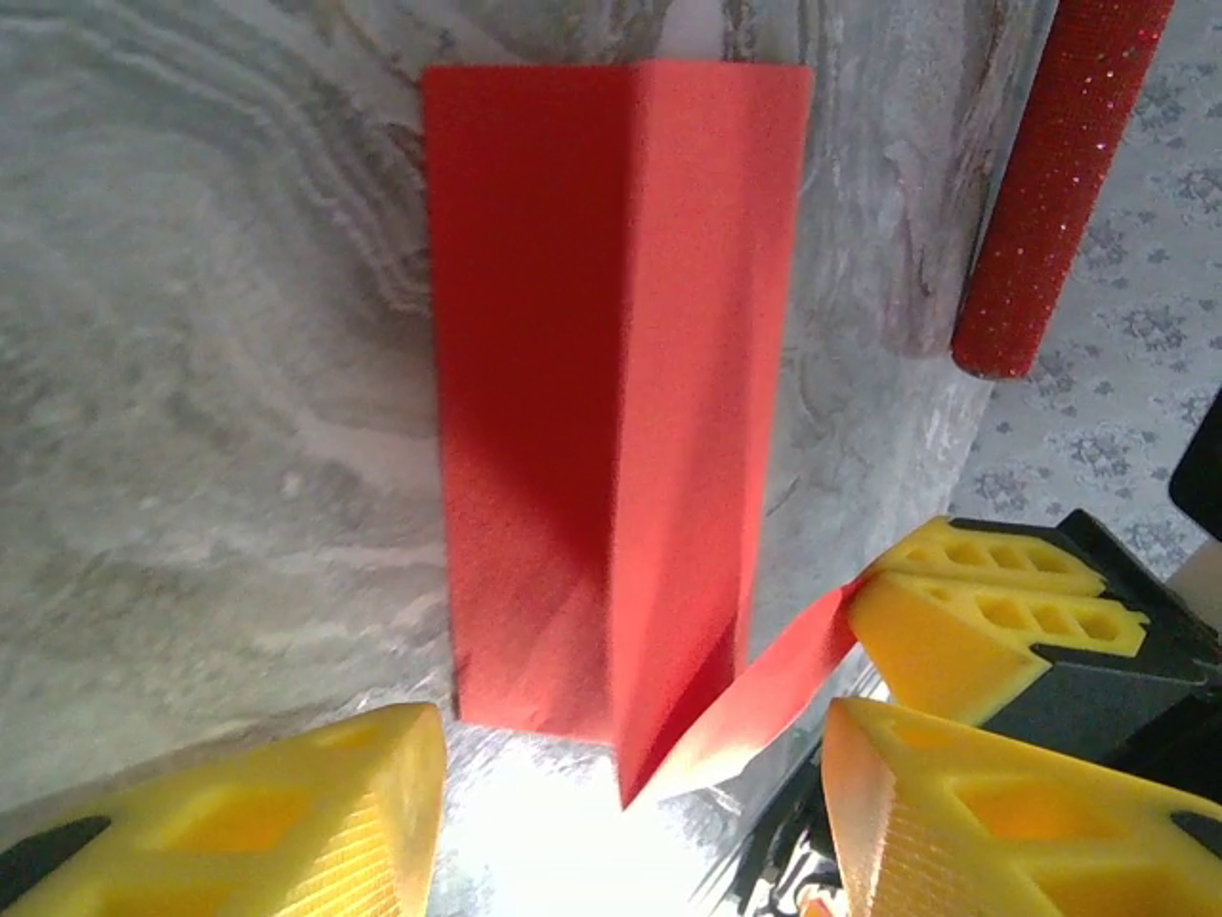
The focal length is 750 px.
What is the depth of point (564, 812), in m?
0.18
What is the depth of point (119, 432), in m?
0.07
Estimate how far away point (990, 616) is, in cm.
17.1
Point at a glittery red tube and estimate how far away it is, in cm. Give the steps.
Location: (1100, 46)
Edge pixels: (1009, 163), (1097, 196)
Size in the image = √((1097 - 1009)² + (196 - 163)²) = 94 px
True size ≈ 3.8 cm
Depth = focal length · true size / size in the image = 750 · 3.8 / 94 = 30.3 cm
